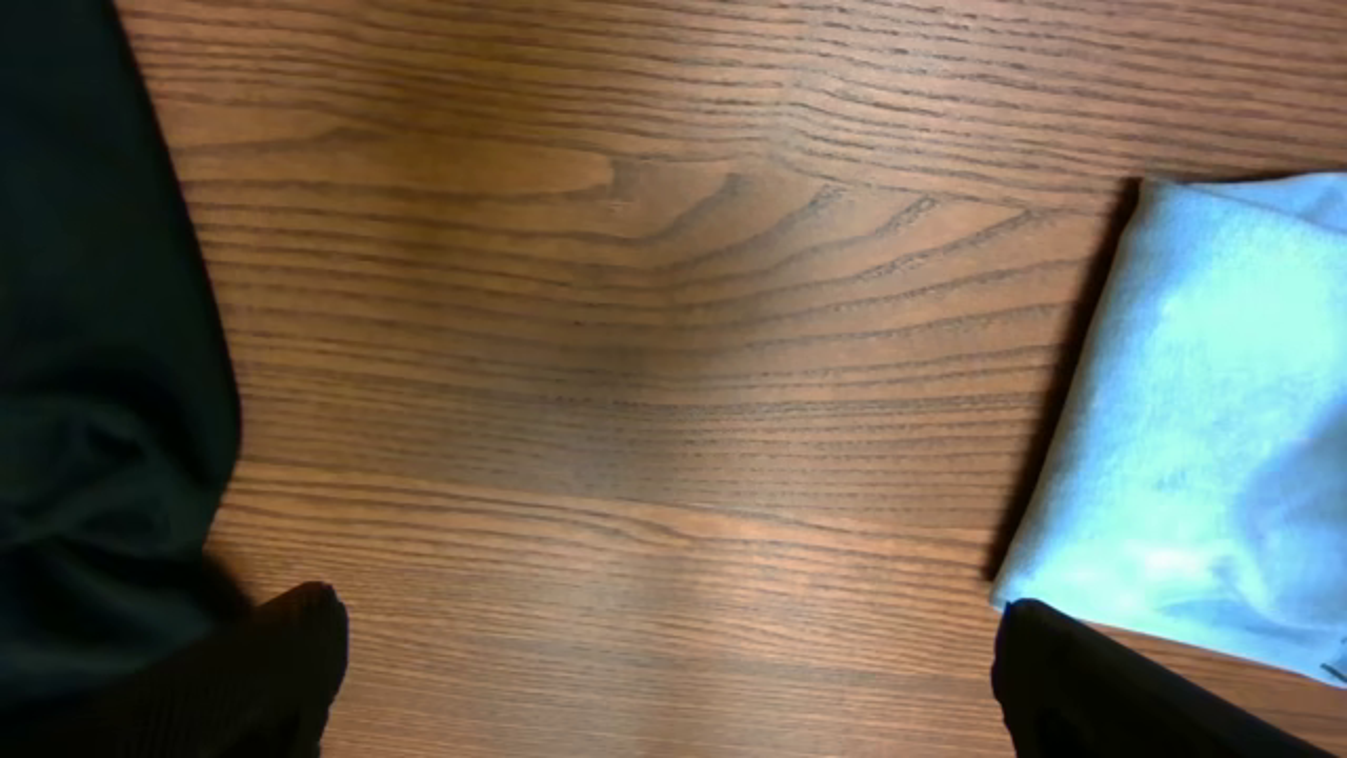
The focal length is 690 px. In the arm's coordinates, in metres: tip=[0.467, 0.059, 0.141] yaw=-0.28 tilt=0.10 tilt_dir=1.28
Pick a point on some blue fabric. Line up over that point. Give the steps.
Blue fabric: at (1181, 546)
Going straight down, the gripper lands at: (674, 331)
Error right in the image ≈ 0.188 m
Error up in the image ≈ -0.078 m
Image right, in the arm's axes = (cos(yaw), sin(yaw)) = (cos(-0.28), sin(-0.28)) = (0.961, -0.276)
Image up, in the arm's axes = (-sin(yaw), cos(yaw)) = (0.276, 0.961)
Move = error right × image right + error up × image up = 0.188 × (0.961, -0.276) + (-0.078) × (0.276, 0.961) = (0.159, -0.127) m
Goal = tip + move = (0.467, 0.059) + (0.159, -0.127) = (0.626, -0.068) m
Distance to move = √(0.159² + (-0.127)²) = 0.203 m
Lined up before moving (within 0.02 m)? 0.203 ≥ 0.02, so no
